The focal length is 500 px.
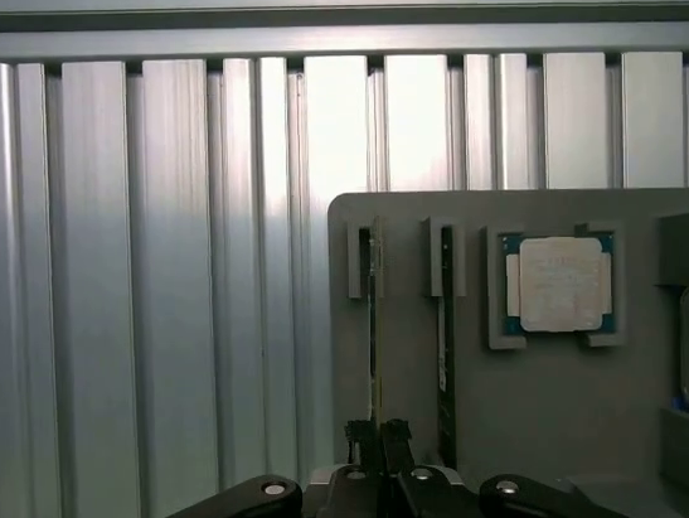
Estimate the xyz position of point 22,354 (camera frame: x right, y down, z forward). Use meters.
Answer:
(-0.160, 0.048, 0.245)

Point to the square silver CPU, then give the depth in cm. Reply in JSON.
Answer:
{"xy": [561, 281], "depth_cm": 22.3}

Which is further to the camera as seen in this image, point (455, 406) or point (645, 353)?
point (645, 353)

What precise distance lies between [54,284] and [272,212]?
114 millimetres

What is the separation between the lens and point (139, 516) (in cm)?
23.9

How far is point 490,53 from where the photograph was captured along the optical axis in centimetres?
25.2

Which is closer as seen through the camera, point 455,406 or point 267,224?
point 455,406

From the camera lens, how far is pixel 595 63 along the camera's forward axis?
248 millimetres

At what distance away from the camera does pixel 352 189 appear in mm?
247

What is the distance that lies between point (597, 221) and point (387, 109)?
0.116 metres

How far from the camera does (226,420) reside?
9.55 inches

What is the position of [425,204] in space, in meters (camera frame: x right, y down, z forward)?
(0.039, -0.026, 0.239)

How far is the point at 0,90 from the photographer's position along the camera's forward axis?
0.820 ft

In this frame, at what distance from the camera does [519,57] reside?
0.814ft

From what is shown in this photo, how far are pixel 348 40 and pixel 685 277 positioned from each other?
19.4 centimetres

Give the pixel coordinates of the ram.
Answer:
(372, 327)

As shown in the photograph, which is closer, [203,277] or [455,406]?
[455,406]

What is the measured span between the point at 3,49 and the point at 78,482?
8.52 inches

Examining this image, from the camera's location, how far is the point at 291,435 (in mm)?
241
